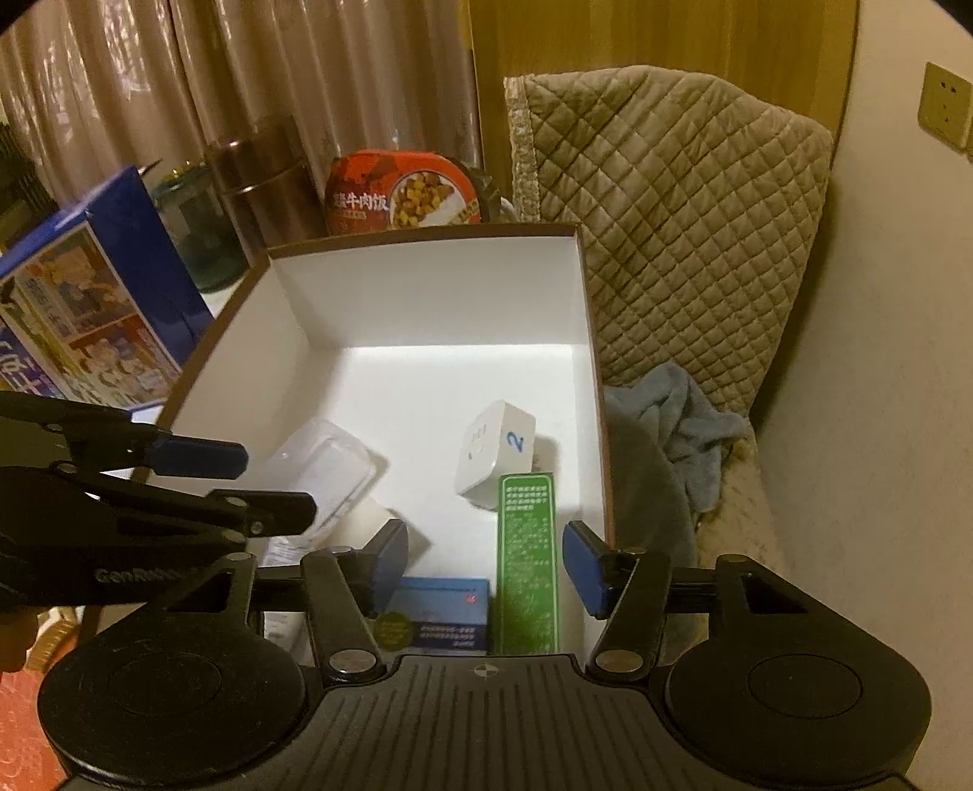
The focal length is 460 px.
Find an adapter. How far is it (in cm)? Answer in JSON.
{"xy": [496, 448], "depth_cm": 26.1}
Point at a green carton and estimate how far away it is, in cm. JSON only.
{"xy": [526, 548], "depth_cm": 21.8}
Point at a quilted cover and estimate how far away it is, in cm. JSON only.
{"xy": [669, 213], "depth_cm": 46.7}
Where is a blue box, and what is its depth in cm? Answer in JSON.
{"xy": [444, 615], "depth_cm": 21.5}
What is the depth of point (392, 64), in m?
0.944
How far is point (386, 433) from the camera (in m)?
0.340
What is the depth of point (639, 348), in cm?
60.8
